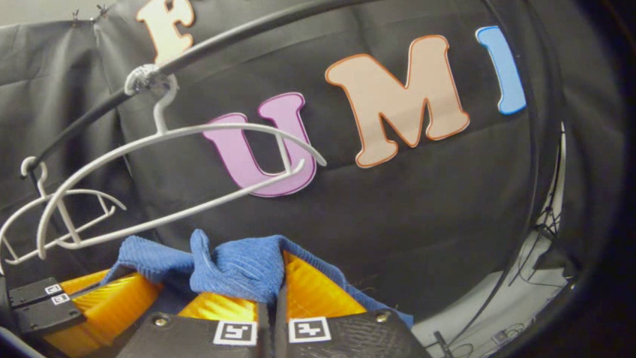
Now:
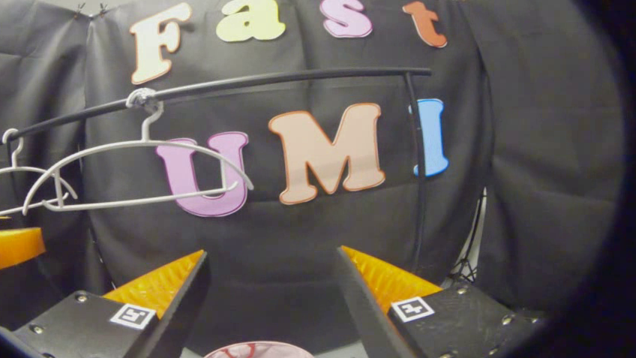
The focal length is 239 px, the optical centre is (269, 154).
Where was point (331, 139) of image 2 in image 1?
[402, 82]
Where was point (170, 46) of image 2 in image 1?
[185, 20]
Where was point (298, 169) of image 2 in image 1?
[372, 123]
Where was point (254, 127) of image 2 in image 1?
[309, 84]
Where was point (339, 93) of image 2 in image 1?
[395, 29]
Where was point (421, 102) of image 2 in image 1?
[481, 33]
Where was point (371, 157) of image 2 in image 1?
[451, 97]
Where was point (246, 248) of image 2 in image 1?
[329, 225]
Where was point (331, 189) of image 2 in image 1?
[413, 141]
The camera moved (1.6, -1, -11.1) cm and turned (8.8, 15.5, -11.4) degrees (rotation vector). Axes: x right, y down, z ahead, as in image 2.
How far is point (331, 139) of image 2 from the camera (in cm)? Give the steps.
In image 1: (402, 82)
Lens distortion: too large to triangulate
Depth by eye ≈ 69.2 cm
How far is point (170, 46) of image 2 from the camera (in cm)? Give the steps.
In image 1: (185, 20)
Lens distortion: too large to triangulate
Depth by eye ≈ 68.0 cm
